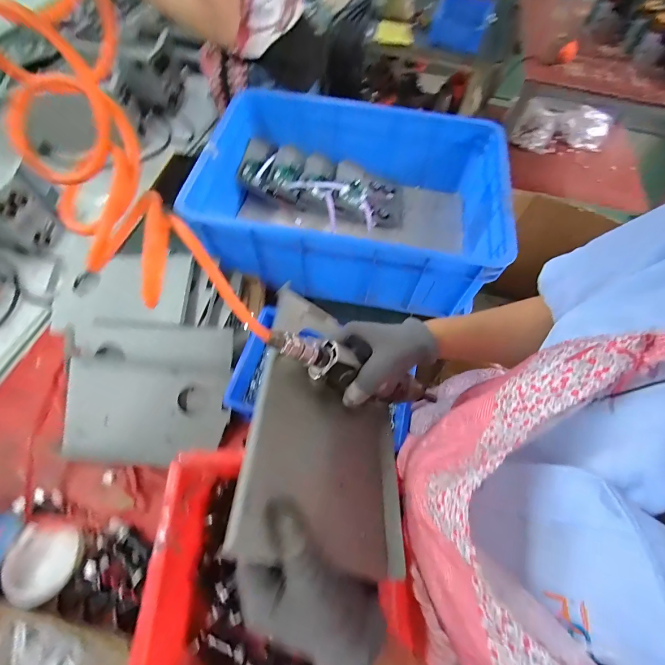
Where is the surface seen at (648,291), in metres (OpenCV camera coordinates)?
(0.194, -0.025, 0.208)

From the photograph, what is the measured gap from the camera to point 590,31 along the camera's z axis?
1.395 m

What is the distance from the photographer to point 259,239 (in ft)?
2.034

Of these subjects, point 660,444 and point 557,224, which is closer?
point 660,444

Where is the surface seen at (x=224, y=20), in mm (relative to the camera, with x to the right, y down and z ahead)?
(-219, -630, 685)

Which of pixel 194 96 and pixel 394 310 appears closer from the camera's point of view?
pixel 394 310

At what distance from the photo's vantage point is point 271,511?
0.873 ft

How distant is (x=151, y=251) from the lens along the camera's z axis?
0.255m

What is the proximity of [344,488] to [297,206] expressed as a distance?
692mm

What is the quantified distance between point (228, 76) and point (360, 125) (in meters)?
0.371

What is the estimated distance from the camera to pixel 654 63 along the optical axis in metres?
1.226

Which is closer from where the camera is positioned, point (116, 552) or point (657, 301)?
point (657, 301)

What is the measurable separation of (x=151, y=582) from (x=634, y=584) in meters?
0.464

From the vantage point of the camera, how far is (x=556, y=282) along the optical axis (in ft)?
1.128

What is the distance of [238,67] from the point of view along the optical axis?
84.4cm

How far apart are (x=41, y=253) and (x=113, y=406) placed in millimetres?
453

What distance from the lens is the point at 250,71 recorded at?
0.855 m

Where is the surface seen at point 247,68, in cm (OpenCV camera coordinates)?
(-21.1, -65.9, 84.8)

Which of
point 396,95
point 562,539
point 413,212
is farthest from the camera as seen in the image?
point 396,95

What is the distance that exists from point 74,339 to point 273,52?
798 mm

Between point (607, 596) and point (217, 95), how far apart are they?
115.4 cm

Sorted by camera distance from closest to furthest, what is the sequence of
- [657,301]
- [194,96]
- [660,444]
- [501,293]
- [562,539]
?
[660,444]
[562,539]
[657,301]
[194,96]
[501,293]

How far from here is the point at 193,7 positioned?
2.192 feet
